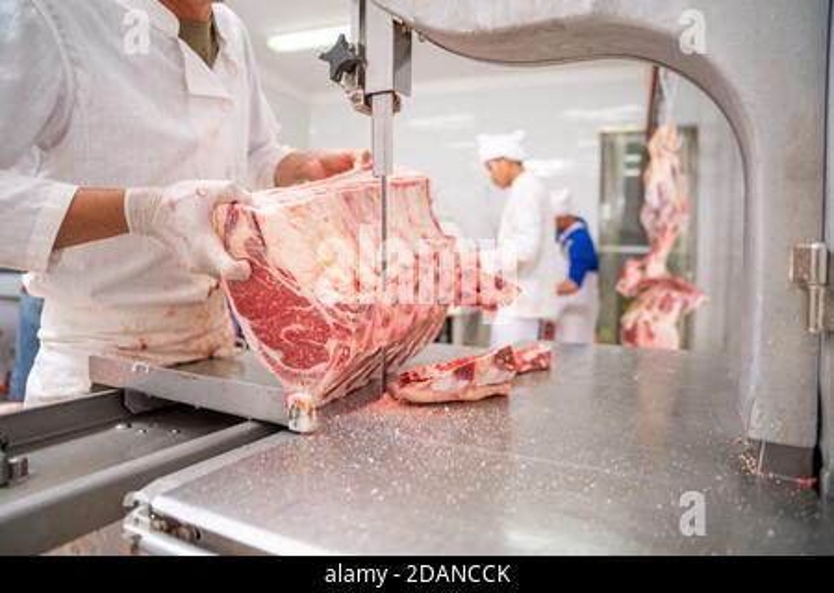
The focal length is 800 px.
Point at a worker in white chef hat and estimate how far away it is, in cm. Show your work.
Pixel: (519, 238)
Edge pixels: (512, 134), (529, 340)
Size in the image = sqrt((529 - 512)^2 + (340 - 134)^2) = 207 px
Physical size: about 96.6 cm
Distance = focal length * physical size / size in the image = 800 * 96.6 / 207 = 373.3 cm
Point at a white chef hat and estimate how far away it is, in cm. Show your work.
Pixel: (503, 147)
Edge pixels: (479, 147), (523, 145)
Size in the image = sqrt((523 - 479)^2 + (147 - 145)^2) = 44 px
Physical size: about 21.5 cm
Distance = focal length * physical size / size in the image = 800 * 21.5 / 44 = 390.9 cm
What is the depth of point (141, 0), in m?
1.630
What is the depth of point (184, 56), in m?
1.671
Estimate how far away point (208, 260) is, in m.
1.436
